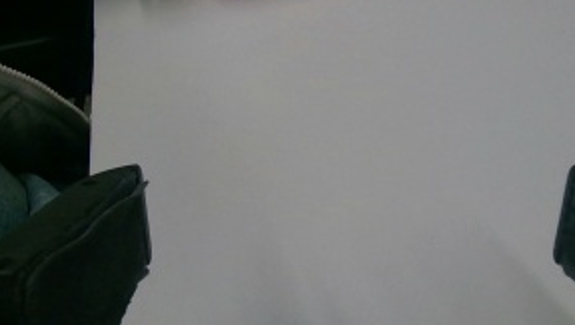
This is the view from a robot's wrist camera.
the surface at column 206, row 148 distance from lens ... 25.5 cm
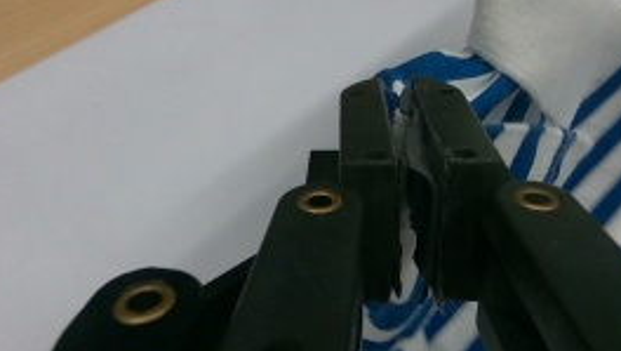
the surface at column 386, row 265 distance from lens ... 8.5 cm
